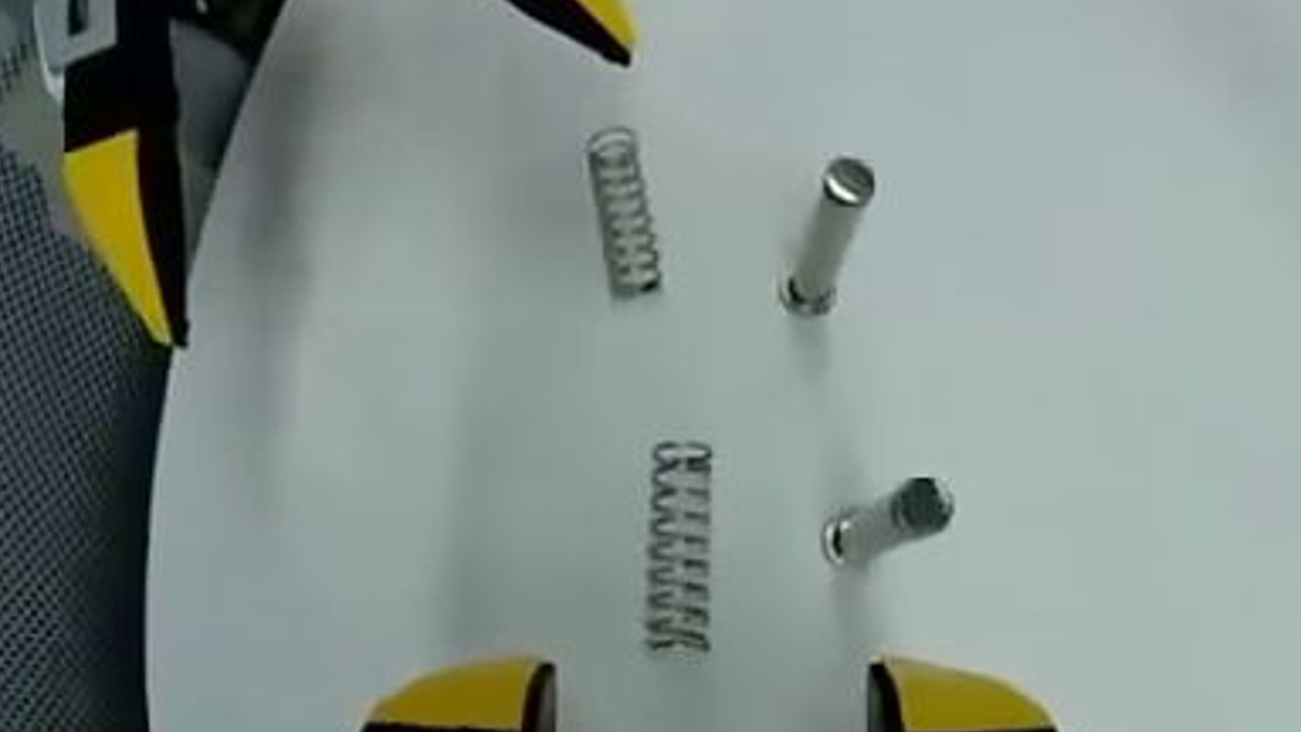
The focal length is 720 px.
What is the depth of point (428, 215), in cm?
21.3
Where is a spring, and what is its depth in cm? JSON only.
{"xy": [675, 564], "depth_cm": 17.5}
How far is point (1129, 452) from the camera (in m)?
0.188
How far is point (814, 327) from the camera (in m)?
0.201
